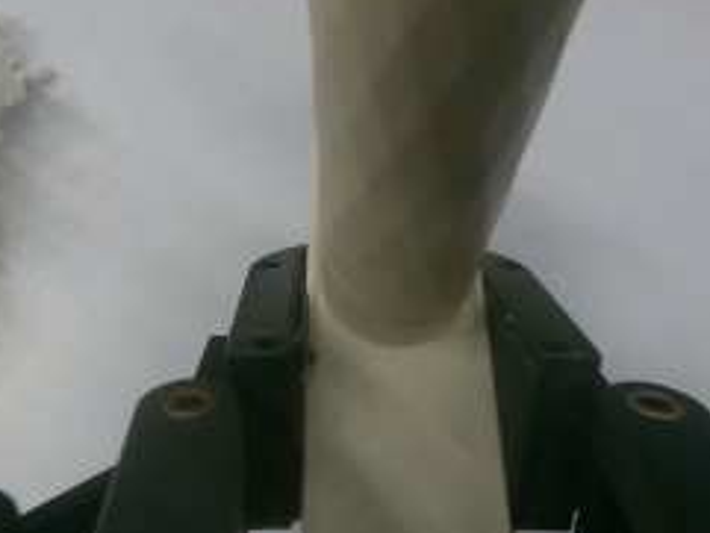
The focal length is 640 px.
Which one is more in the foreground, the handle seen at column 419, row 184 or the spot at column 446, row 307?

handle seen at column 419, row 184

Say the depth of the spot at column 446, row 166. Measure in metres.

0.062

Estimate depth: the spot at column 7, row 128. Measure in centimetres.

22.6

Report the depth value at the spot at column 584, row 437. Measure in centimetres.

7.5

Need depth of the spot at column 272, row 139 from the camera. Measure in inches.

8.9

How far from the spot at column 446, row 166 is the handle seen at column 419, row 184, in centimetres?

0.3

